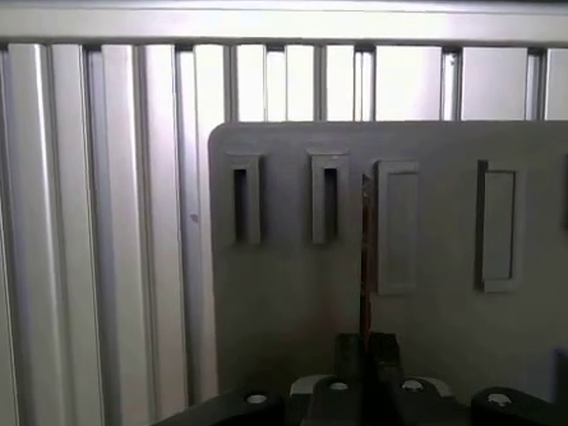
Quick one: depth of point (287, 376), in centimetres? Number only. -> 23.2
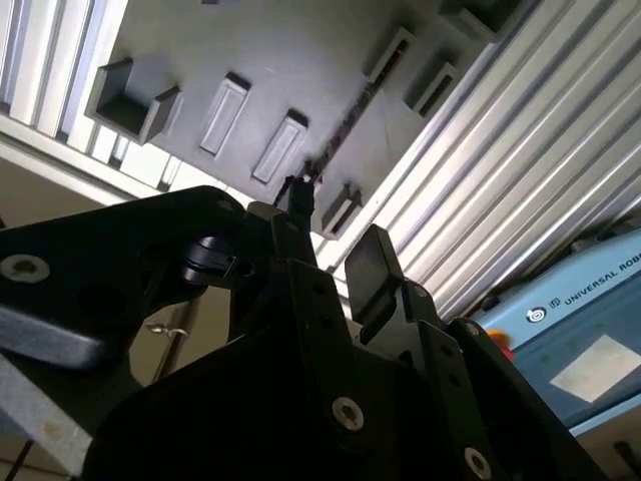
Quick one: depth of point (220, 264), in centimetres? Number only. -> 10.1
